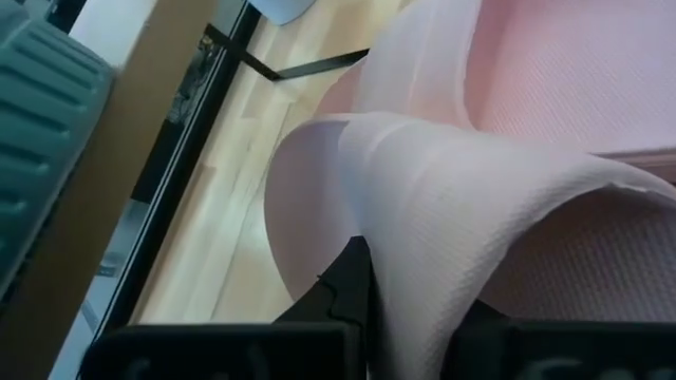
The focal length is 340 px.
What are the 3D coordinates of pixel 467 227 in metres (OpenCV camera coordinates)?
(0.024, 0.006, 0.064)

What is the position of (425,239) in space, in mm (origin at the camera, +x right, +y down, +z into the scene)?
(17, 9, 71)

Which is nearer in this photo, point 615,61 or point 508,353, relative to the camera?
point 508,353

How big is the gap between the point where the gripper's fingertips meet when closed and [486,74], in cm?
9.6

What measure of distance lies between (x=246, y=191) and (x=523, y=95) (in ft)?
0.737

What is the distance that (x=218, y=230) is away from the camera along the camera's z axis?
30.2cm

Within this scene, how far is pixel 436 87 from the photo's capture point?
0.140 metres

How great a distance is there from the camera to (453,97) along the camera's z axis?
0.437 feet

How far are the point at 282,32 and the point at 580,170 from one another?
0.359m

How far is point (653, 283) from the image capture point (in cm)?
8.7

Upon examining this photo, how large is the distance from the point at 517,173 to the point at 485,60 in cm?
10.2

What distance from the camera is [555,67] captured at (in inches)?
5.36

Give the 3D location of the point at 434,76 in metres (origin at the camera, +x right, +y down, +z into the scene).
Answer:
(0.039, -0.049, 0.142)

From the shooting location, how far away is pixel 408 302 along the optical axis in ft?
0.227

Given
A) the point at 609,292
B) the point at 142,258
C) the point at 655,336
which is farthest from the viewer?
the point at 142,258

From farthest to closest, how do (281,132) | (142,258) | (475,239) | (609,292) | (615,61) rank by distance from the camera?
1. (142,258)
2. (281,132)
3. (615,61)
4. (609,292)
5. (475,239)

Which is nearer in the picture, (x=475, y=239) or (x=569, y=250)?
(x=475, y=239)

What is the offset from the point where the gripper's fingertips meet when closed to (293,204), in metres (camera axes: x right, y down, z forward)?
(-0.030, -0.014, 0.036)

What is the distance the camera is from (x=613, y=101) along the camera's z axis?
0.122 metres

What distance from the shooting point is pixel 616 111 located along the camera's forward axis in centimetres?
12.1

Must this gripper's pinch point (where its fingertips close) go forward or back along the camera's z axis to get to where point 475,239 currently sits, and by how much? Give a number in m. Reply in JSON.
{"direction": "back", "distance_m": 0.049}

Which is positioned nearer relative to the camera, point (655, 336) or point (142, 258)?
point (655, 336)

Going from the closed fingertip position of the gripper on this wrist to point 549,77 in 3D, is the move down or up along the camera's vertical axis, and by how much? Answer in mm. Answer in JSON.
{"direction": "up", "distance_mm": 66}

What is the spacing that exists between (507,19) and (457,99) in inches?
1.99

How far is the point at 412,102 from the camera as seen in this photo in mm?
144

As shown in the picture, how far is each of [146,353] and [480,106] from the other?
0.482ft
